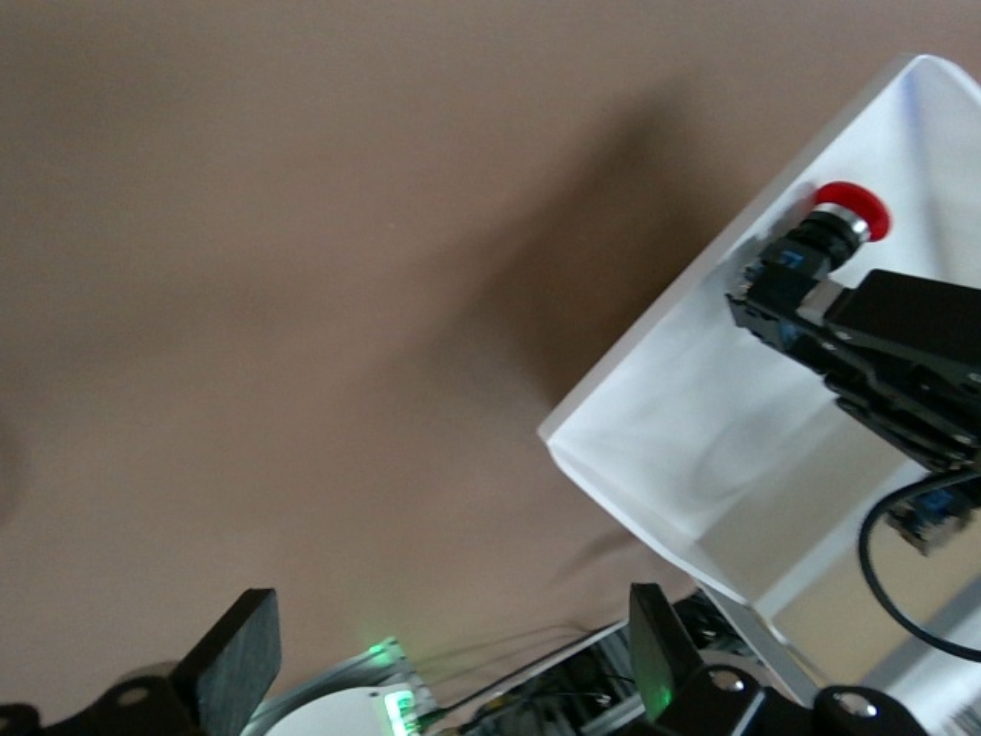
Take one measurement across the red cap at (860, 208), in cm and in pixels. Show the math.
Real span ≈ 3.8 cm
Opposite edges: (825, 185), (888, 227)
Span in pixels = √((888 − 825)² + (227 − 185)²) = 76 px
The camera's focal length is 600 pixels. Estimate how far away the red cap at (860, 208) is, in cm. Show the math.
Distance from the camera = focal length × real span / span in pixels = 600 × 3.8 / 76 = 30.0 cm
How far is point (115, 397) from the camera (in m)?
0.35
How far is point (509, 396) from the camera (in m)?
0.49
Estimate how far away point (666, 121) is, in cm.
40.6
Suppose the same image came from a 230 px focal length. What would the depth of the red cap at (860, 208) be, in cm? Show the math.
Distance from the camera = focal length × real span / span in pixels = 230 × 3.8 / 76 = 11.5 cm
